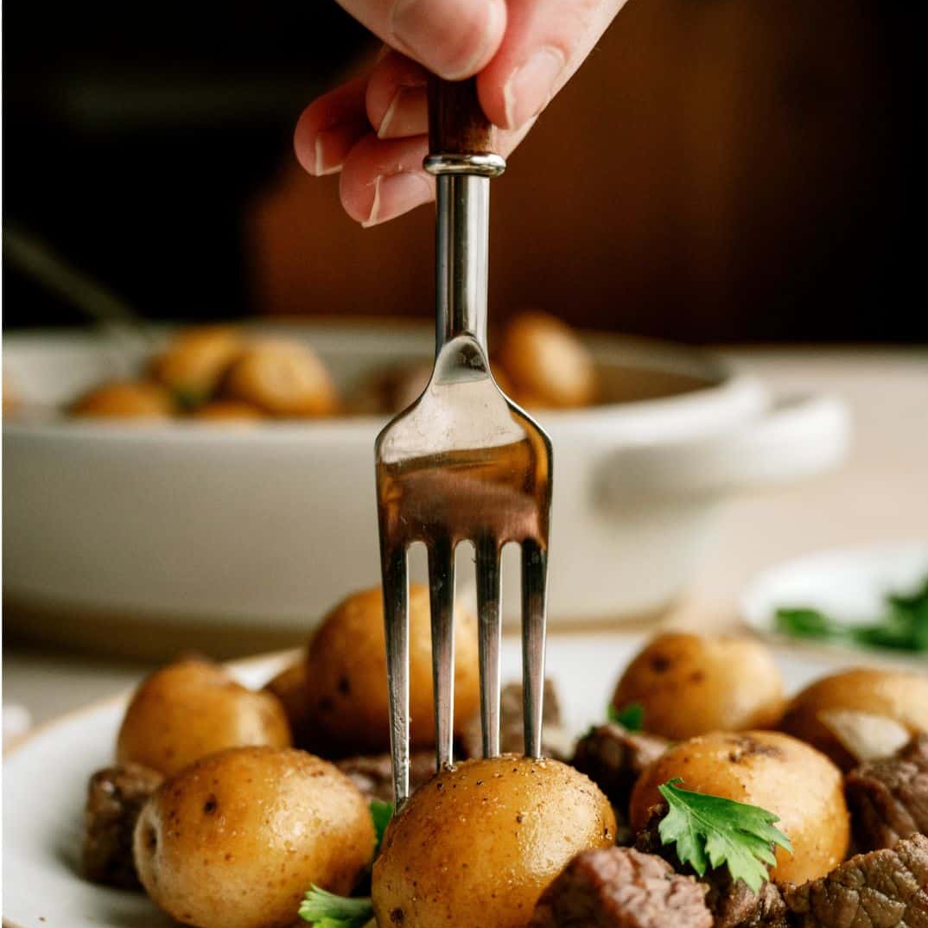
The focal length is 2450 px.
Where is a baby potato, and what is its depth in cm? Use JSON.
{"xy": [480, 861], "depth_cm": 36.3}
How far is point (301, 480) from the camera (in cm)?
56.3
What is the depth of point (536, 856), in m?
0.36
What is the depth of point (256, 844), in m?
0.39
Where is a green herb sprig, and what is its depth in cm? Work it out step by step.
Pixel: (720, 835)
Edge pixels: (667, 811), (790, 853)
Size in the image = √((790 − 667)² + (853 − 811)²) = 130 px
Actual size ≈ 2.0 cm
Depth = focal length × actual size ÷ size in the image = 2450 × 2.0 ÷ 130 = 37.7 cm
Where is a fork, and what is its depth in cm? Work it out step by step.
Pixel: (462, 459)
Edge pixels: (449, 757), (462, 85)
Size in the image = √((462 − 449)² + (757 − 85)²) = 672 px
Actual size ≈ 10.5 cm
Depth = focal length × actual size ÷ size in the image = 2450 × 10.5 ÷ 672 = 38.3 cm
